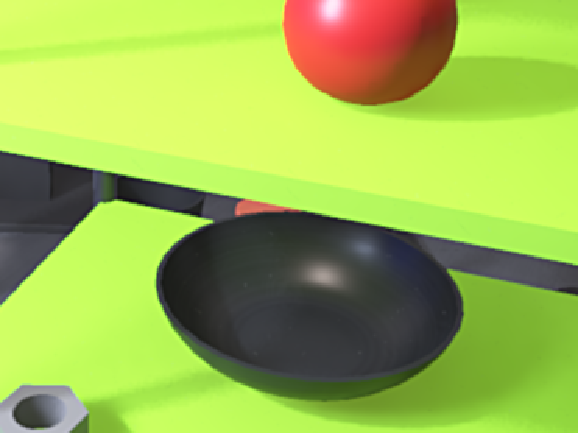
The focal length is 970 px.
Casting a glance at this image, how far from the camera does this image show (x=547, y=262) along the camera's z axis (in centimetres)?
104.4

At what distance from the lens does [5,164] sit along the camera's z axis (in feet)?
3.344

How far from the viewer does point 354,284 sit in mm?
577

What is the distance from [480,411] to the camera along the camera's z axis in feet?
1.661

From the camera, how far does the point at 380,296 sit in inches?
22.30

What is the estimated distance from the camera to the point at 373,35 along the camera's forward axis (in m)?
0.321

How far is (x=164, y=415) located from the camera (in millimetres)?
480

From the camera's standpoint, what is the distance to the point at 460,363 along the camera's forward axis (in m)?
0.540
